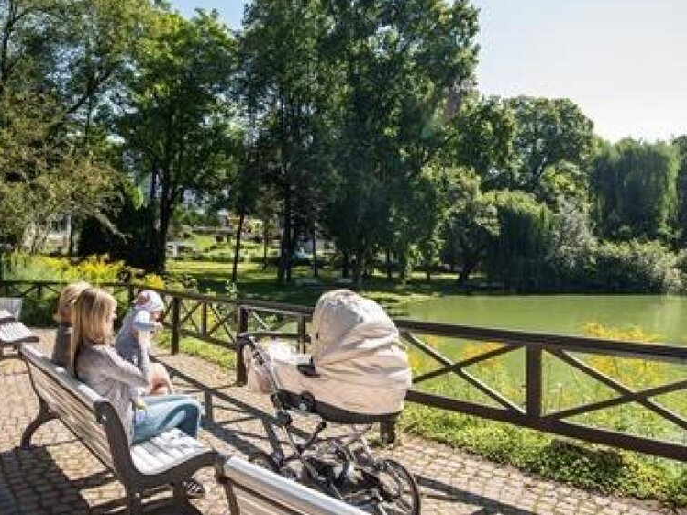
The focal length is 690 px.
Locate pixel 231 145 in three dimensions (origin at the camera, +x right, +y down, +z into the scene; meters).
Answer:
(-6.22, -6.23, 37.80)

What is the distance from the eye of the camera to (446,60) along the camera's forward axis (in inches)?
1259

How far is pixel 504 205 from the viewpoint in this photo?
1692 inches

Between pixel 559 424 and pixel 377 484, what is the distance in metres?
2.21

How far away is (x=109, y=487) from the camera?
5.18 metres

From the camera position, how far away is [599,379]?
5787 mm

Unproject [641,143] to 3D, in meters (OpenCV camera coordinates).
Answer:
(21.52, -8.27, 50.62)

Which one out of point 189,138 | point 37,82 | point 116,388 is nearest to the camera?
point 116,388

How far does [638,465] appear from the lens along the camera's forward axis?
5929mm

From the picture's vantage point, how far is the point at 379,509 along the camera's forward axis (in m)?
4.31

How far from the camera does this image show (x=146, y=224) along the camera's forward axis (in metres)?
31.0

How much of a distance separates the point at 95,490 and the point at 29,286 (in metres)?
12.7

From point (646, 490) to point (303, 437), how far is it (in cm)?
297

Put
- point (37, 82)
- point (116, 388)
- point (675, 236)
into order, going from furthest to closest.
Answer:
point (675, 236) > point (37, 82) > point (116, 388)

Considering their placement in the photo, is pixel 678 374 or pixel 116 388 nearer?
pixel 116 388

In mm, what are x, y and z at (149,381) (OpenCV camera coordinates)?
(-1395, 890, 4863)

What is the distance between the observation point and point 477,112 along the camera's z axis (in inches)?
1306

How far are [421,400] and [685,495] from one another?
2.47m

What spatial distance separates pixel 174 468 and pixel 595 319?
26.8 m

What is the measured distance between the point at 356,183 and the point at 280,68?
736 cm

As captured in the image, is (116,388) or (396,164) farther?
(396,164)

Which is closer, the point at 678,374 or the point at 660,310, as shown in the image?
the point at 678,374

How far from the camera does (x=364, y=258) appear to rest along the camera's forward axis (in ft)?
120
